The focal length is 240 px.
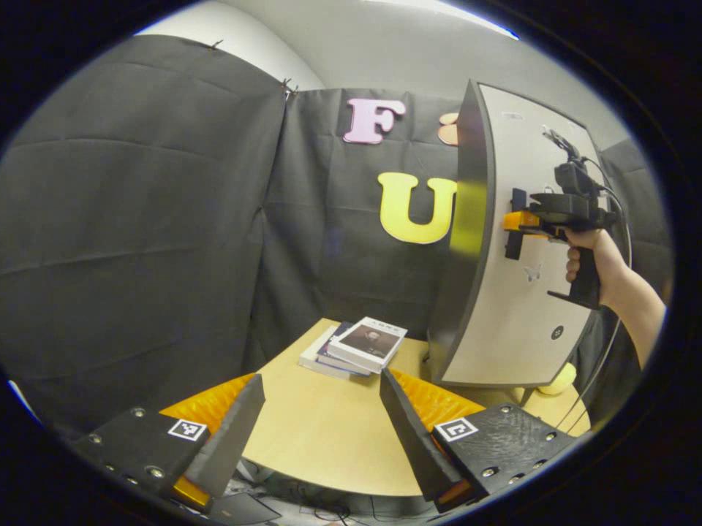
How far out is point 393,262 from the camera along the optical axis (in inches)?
37.74

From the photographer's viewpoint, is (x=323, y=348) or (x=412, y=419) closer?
(x=412, y=419)

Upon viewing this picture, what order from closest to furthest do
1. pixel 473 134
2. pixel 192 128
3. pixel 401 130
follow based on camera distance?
pixel 473 134
pixel 192 128
pixel 401 130

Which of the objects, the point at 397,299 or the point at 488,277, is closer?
the point at 488,277

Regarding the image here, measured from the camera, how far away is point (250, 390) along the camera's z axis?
0.112 meters

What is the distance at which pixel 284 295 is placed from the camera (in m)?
1.034

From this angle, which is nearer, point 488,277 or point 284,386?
point 488,277

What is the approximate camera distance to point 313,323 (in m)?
1.069

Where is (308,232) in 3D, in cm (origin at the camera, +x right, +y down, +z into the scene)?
(-18.4, -15.1, 99.8)

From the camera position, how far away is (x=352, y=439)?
39.7cm

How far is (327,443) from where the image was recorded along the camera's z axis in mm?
376

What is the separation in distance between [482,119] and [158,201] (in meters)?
0.907

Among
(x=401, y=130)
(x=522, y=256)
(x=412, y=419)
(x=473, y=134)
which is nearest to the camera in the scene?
(x=412, y=419)

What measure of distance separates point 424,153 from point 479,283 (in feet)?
2.534

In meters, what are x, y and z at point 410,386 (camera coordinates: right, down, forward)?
(0.039, 0.084, 0.122)

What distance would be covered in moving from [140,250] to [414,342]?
3.557 feet

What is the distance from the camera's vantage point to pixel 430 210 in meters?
0.923

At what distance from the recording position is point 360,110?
0.937 m

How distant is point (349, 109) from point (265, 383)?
136.3cm

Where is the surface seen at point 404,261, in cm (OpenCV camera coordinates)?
(22.3, -0.6, 94.8)

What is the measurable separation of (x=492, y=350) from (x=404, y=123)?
1.084 m

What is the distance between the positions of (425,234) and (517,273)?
53.1 centimetres

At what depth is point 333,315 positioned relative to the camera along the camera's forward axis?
1064 mm
